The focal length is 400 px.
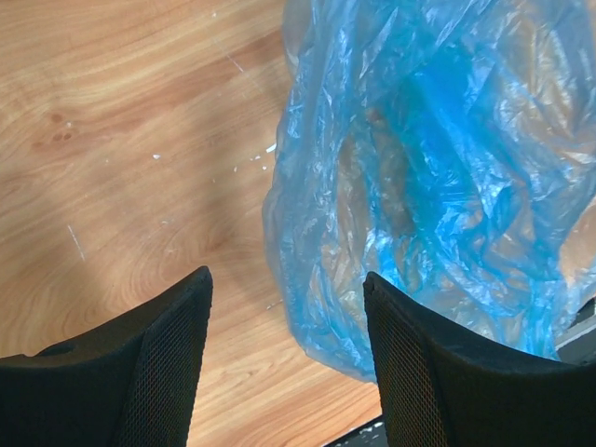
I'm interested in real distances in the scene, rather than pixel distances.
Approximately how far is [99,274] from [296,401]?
0.528 feet

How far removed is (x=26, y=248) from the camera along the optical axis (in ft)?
0.77

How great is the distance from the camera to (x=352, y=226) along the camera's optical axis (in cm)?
26.8

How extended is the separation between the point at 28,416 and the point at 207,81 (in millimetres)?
219

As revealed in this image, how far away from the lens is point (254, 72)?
24.3 cm

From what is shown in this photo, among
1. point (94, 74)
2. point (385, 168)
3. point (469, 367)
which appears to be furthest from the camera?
point (385, 168)

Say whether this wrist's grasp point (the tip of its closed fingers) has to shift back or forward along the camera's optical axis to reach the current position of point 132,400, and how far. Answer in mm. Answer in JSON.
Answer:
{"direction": "back", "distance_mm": 74}

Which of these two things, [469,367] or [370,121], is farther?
[370,121]

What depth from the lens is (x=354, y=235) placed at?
269 millimetres

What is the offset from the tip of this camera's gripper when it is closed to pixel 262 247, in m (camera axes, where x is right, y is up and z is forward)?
(-0.019, 0.004, 0.113)

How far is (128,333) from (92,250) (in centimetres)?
18.0

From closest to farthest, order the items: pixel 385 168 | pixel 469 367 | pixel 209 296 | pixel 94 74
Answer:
pixel 469 367 → pixel 209 296 → pixel 94 74 → pixel 385 168

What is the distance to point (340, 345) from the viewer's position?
240 mm

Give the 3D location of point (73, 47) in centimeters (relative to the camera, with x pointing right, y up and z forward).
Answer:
(-12.7, 9.9, 22.2)

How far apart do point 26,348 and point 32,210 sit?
3.44 inches

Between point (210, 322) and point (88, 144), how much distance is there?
0.13 meters

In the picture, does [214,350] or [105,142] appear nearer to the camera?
[105,142]

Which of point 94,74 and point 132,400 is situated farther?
point 94,74

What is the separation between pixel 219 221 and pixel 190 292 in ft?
0.46

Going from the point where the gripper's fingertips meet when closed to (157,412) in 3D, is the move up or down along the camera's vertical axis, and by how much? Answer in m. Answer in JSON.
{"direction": "down", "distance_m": 0.022}

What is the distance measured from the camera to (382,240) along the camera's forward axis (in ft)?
0.86

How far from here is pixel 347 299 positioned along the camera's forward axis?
261 millimetres

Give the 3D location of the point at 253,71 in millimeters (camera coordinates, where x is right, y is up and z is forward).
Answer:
(-27, 92, 243)

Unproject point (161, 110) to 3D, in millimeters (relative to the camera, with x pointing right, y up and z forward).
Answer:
(-81, 67, 236)

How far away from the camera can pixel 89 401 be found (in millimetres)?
59

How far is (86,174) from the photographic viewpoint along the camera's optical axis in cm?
23.4

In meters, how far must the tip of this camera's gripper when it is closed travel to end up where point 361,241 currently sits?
0.13
